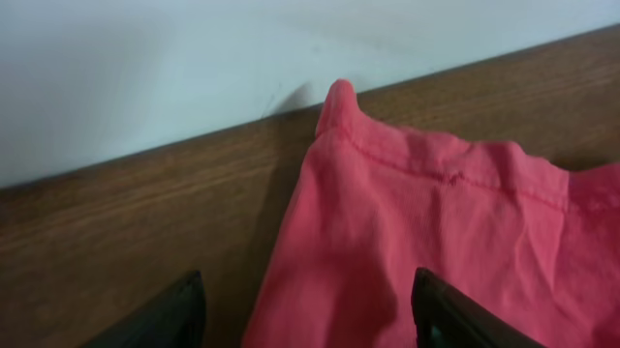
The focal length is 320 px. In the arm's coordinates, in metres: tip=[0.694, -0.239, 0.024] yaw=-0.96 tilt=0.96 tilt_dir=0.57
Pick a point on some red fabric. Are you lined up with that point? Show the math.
Red fabric: at (414, 198)
Where the gripper would land if it went straight down: (305, 293)
Error right in the image ≈ 0.042 m
Error up in the image ≈ 0.036 m
Image right, in the arm's axes = (cos(yaw), sin(yaw)) = (cos(-0.96), sin(-0.96)) = (0.574, -0.819)
Image up, in the arm's axes = (-sin(yaw), cos(yaw)) = (0.819, 0.574)
Move = error right · image right + error up · image up = 0.042 · (0.574, -0.819) + 0.036 · (0.819, 0.574) = (0.054, -0.014) m
Target = tip + move = (0.694, -0.239) + (0.054, -0.014) = (0.748, -0.253) m
Length of the move = √(0.054² + (-0.014)²) = 0.056 m
Lined up (within 0.02 m)? 0.056 ≥ 0.02, so no
